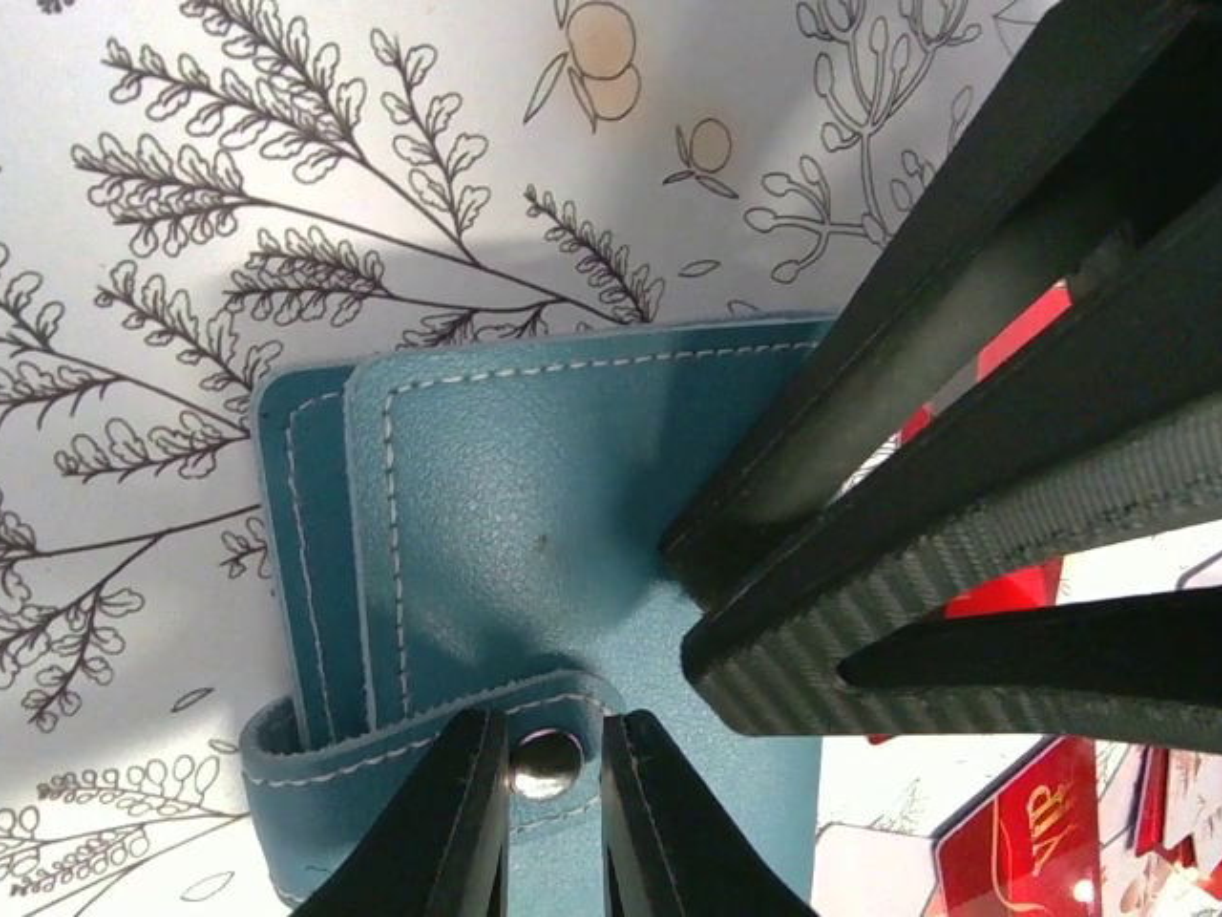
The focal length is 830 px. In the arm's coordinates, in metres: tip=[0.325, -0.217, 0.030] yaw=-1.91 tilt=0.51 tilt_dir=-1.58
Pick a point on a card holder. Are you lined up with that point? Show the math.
Card holder: at (487, 469)
Going straight down, the gripper lands at: (549, 743)
Gap right in the image ≈ -0.005 m
Gap up in the image ≈ 0.033 m
Image right, in the arm's axes = (cos(yaw), sin(yaw)) = (cos(-1.91), sin(-1.91)) = (-0.333, -0.943)
Image up, in the arm's axes = (-sin(yaw), cos(yaw)) = (0.943, -0.333)
Move = gap right × image right + gap up × image up = -0.005 × (-0.333, -0.943) + 0.033 × (0.943, -0.333) = (0.033, -0.006) m
Target = tip + move = (0.325, -0.217) + (0.033, -0.006) = (0.358, -0.223) m
Distance to move = √(0.033² + (-0.006)²) = 0.034 m
Lined up (within 0.02 m)? 0.034 ≥ 0.02, so no
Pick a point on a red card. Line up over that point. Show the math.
Red card: at (1014, 854)
Going straight down, the gripper lands at: (549, 743)
Gap right in the image ≈ 0.134 m
Gap up in the image ≈ -0.088 m
Image right, in the arm's axes = (cos(yaw), sin(yaw)) = (cos(-1.91), sin(-1.91)) = (-0.333, -0.943)
Image up, in the arm's axes = (-sin(yaw), cos(yaw)) = (0.943, -0.333)
Move = gap right × image right + gap up × image up = 0.134 × (-0.333, -0.943) + (-0.088) × (0.943, -0.333) = (-0.128, -0.097) m
Target = tip + move = (0.325, -0.217) + (-0.128, -0.097) = (0.197, -0.314) m
Distance to move = √((-0.128)² + (-0.097)²) = 0.161 m
Already lined up (within 0.02 m)? 0.161 ≥ 0.02, so no
